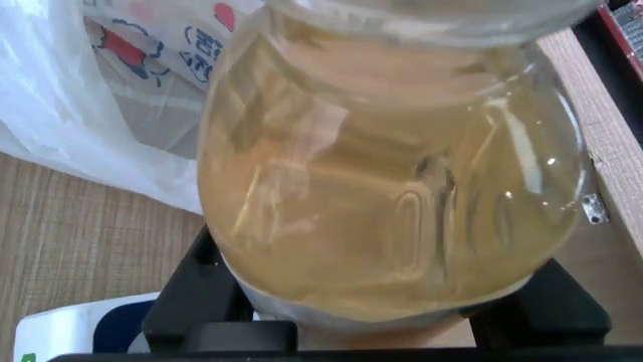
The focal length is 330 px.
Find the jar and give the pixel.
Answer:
[391, 191]

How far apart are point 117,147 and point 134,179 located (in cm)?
2.1

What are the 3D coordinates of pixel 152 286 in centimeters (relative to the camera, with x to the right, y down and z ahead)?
(-10.7, 6.9, 21.1)

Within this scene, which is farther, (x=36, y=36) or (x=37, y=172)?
(x=37, y=172)

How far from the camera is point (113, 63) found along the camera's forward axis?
245 millimetres

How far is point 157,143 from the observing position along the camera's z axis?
9.74 inches

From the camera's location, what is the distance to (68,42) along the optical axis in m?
0.152

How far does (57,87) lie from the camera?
151 millimetres

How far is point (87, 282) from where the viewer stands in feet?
0.613

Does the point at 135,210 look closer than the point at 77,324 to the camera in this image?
No

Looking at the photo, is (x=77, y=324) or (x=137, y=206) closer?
(x=77, y=324)

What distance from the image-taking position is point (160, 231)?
22.7cm

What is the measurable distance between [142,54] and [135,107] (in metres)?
0.046

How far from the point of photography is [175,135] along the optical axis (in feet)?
0.860

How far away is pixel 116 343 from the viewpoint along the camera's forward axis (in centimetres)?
13.8

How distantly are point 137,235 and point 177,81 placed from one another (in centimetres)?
13.5

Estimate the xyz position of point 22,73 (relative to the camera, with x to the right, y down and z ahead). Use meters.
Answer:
(-0.134, -0.047, 0.149)

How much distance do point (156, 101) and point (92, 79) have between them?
100mm
